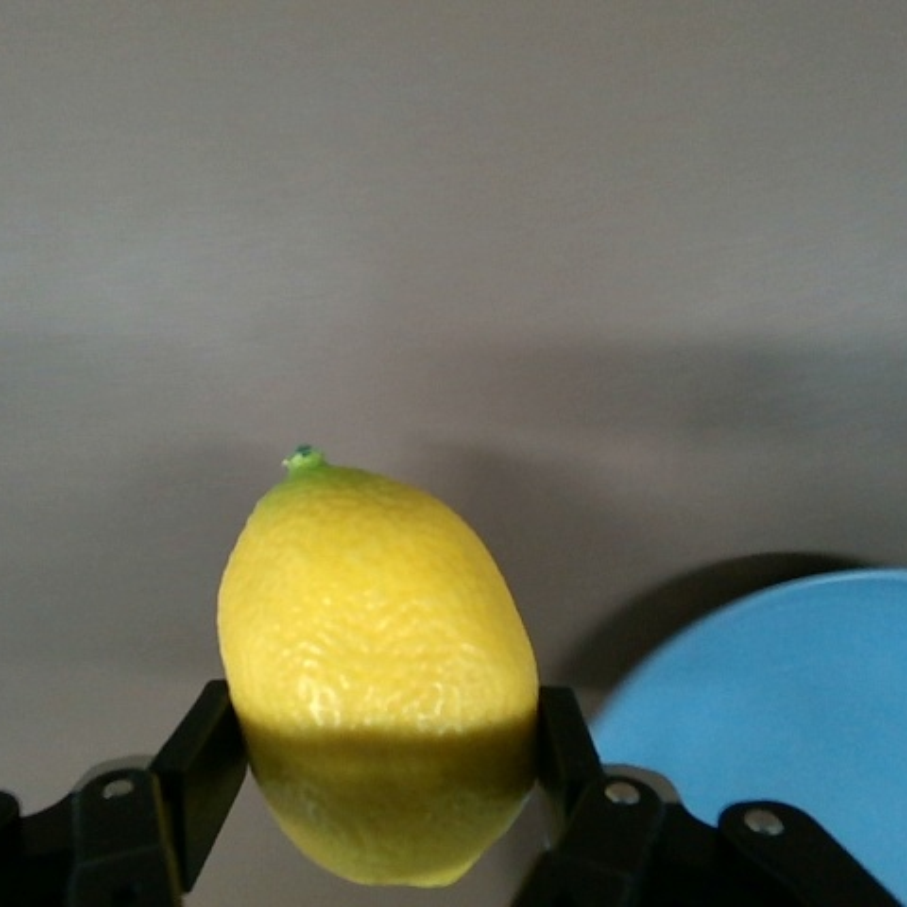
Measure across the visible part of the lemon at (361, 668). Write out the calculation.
Actual size ≈ 5.3 cm
Edges: (235, 704), (522, 623)
Size in pixels = √((522 - 235)² + (704 - 623)²) = 298 px
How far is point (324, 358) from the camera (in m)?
0.242
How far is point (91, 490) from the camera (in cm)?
25.0
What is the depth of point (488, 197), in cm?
23.3
